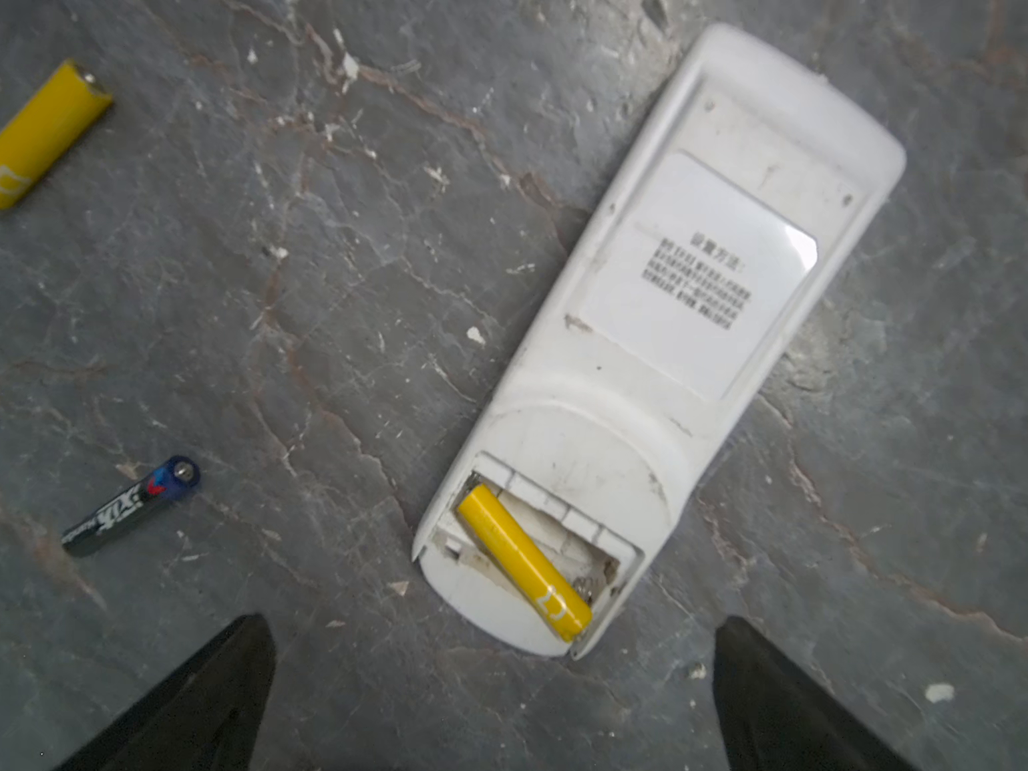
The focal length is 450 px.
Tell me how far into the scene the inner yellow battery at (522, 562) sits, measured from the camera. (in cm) Somewhere near 11.7 centimetres.
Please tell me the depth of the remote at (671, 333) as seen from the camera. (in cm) Around 10.8 centimetres.
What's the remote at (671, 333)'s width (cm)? It's about 5.5 centimetres across.
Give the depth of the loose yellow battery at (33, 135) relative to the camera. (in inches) 4.5 inches or so.
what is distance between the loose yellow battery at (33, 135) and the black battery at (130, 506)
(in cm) ~9.4 centimetres
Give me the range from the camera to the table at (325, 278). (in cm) Roughly 12.5 centimetres.
